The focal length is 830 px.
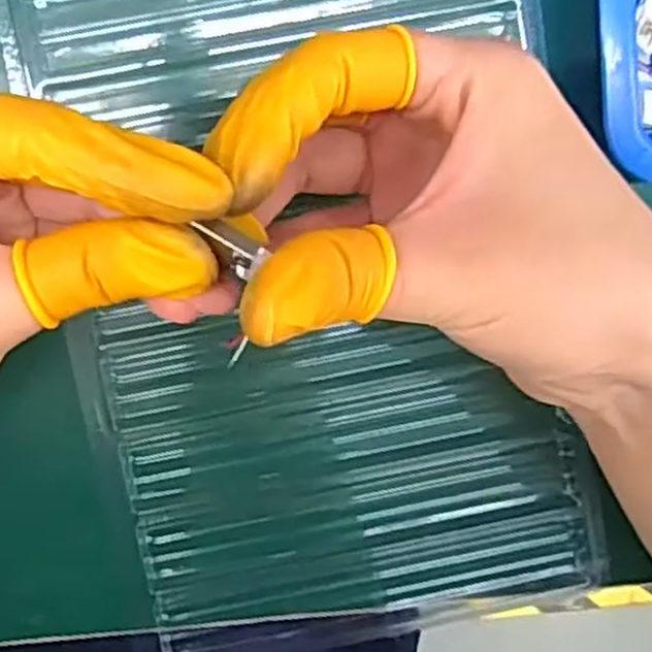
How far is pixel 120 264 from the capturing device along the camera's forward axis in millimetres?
167

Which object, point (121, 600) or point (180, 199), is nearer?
point (180, 199)

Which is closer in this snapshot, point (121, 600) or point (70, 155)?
point (70, 155)

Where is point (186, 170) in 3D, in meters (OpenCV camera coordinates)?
(-0.028, -0.031, 0.158)

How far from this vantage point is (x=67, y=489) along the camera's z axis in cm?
26.9

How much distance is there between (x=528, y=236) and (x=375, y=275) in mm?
35

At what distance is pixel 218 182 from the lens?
0.16 meters

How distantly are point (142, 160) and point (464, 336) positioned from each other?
79 mm

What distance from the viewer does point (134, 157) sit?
158 mm

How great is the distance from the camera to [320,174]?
0.712 ft

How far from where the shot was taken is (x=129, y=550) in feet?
0.89

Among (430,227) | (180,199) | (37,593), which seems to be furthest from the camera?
(37,593)

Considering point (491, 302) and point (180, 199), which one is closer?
point (180, 199)

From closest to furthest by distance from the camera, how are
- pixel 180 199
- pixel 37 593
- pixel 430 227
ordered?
pixel 180 199 < pixel 430 227 < pixel 37 593

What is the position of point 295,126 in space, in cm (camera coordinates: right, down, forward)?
(-0.7, -4.3, 17.3)

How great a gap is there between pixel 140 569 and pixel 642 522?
155 mm

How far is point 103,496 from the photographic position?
0.27 m

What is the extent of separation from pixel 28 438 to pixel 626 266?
186 mm

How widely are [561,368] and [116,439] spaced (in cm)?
14.5

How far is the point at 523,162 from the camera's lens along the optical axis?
186 millimetres

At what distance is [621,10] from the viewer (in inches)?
9.66

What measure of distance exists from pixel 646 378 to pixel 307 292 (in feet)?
0.27

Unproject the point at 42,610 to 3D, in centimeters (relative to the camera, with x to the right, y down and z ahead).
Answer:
(-9.6, 9.4, 27.6)
